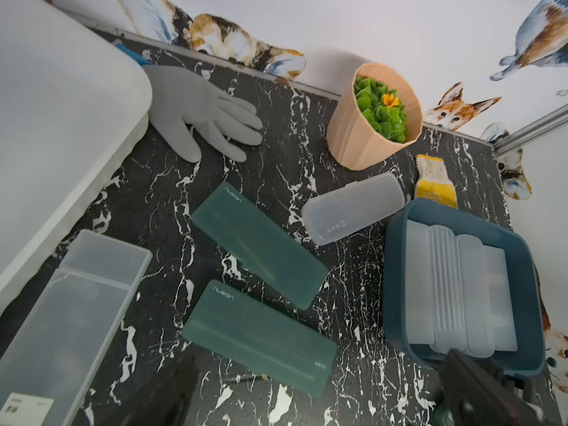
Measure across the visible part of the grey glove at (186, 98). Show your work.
Actual size ≈ 10.8 cm
Opposite edges: (164, 139), (199, 75)
Size in pixels = sqrt((199 - 164)^2 + (139 - 75)^2) = 73 px
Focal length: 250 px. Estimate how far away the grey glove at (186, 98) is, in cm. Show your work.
Depth = focal length * actual size / size in pixels = 250 * 10.8 / 73 = 37.0 cm
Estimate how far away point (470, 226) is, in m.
0.501
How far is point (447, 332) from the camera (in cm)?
44.6
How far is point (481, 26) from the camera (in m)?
0.438
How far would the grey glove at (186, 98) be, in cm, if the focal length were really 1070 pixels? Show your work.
Depth = focal length * actual size / size in pixels = 1070 * 10.8 / 73 = 158.3 cm
